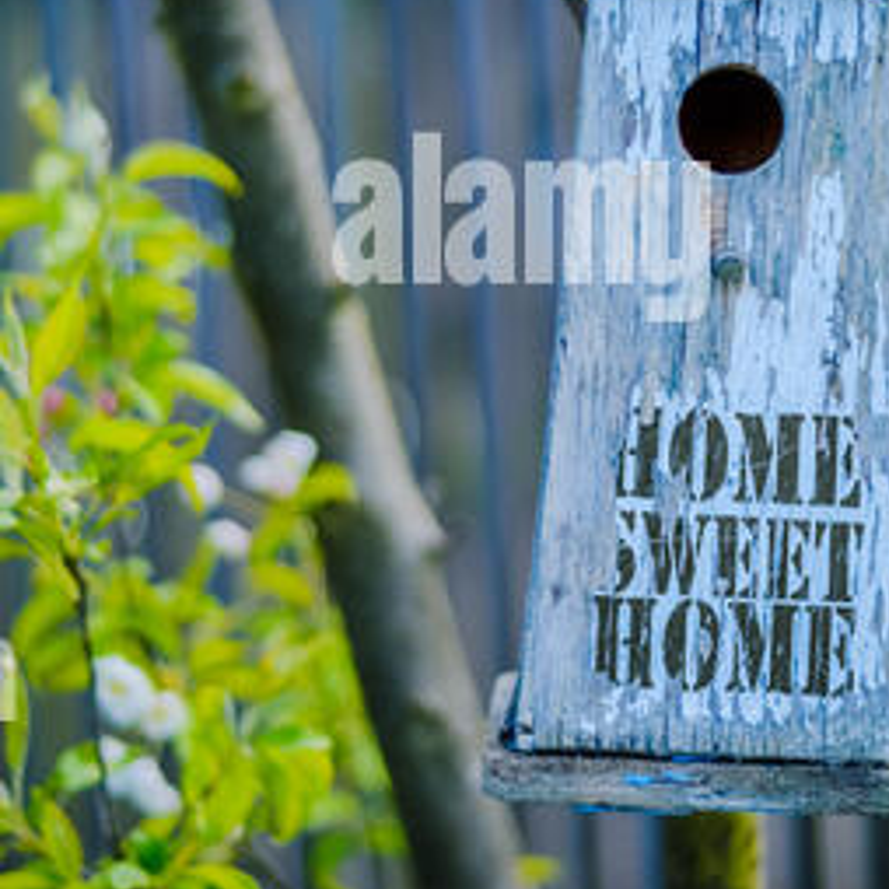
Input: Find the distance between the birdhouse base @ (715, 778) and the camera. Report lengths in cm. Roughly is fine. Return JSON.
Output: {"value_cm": 68}
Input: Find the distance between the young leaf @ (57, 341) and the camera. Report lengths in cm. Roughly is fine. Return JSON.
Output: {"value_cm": 80}
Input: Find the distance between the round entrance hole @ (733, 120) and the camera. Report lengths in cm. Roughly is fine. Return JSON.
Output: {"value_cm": 76}
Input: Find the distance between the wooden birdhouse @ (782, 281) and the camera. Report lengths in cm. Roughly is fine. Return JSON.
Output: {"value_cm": 70}
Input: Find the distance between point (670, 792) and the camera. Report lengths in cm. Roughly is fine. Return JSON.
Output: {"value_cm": 68}
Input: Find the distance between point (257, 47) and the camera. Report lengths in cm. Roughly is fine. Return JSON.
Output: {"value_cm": 92}
